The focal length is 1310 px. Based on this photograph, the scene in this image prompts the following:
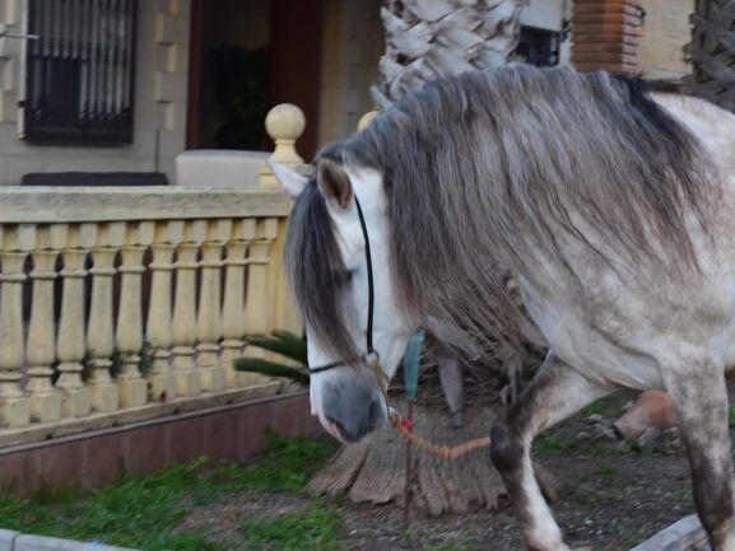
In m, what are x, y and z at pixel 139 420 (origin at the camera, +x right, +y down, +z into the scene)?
(-1.02, 0.65, 5.90)

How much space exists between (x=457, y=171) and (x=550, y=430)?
10.5ft

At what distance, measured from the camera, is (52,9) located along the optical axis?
29.5ft

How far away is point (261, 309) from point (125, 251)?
97cm

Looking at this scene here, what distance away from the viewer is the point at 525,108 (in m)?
4.12

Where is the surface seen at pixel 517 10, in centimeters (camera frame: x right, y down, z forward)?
(66, -117, 577)

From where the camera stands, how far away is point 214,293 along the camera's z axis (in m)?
6.35

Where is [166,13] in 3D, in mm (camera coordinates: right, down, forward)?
(-1526, -1990, 9980)

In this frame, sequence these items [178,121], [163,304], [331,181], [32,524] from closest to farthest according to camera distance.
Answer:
[331,181], [32,524], [163,304], [178,121]

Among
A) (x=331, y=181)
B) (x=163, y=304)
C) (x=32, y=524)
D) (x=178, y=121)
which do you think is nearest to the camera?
(x=331, y=181)

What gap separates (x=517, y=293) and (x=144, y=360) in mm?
1865

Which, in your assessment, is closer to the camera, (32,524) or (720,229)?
(720,229)

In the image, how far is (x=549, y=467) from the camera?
6.12m

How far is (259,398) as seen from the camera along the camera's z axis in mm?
6542

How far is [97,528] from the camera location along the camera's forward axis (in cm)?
496

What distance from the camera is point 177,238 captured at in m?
6.07

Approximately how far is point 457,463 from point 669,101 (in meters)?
1.79

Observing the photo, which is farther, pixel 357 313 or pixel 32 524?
pixel 32 524

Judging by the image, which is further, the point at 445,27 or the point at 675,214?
the point at 445,27

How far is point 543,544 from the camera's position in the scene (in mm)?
4407

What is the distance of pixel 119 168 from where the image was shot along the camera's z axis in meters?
9.66

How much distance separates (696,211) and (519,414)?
93 centimetres

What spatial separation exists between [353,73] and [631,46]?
2452 mm
